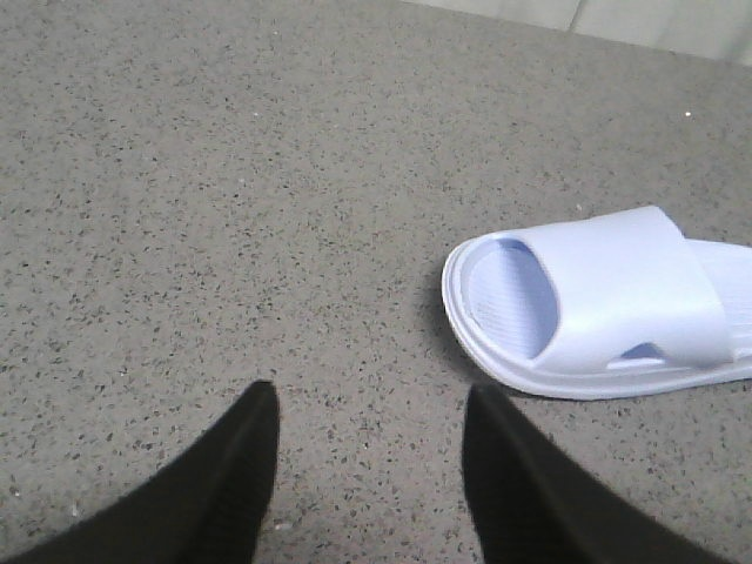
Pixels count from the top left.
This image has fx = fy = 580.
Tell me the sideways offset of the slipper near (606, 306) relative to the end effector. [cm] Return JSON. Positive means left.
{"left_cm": -10.7}

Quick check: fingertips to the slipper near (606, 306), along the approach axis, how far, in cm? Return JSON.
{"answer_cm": 14.3}

